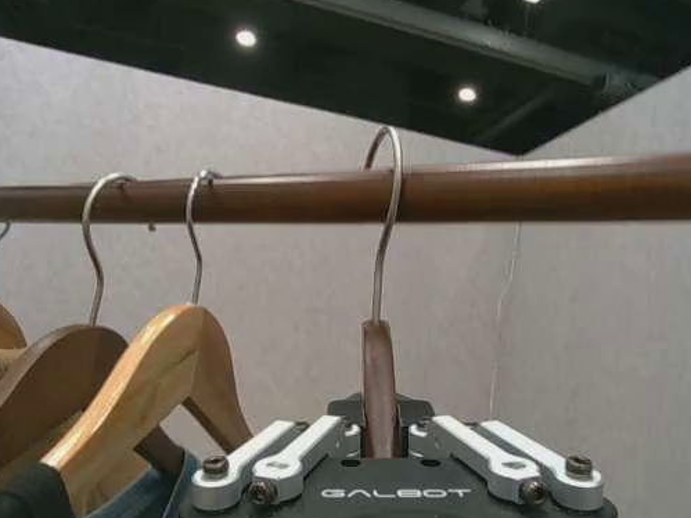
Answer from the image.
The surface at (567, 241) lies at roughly 66.5 inches from the camera.
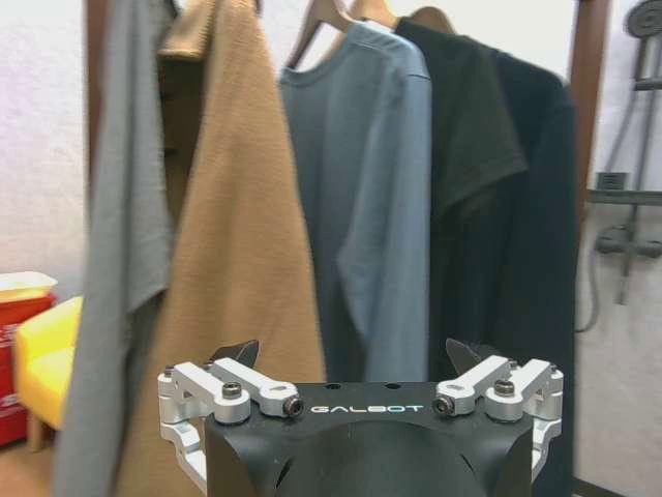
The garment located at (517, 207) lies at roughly 21.0 inches from the camera.
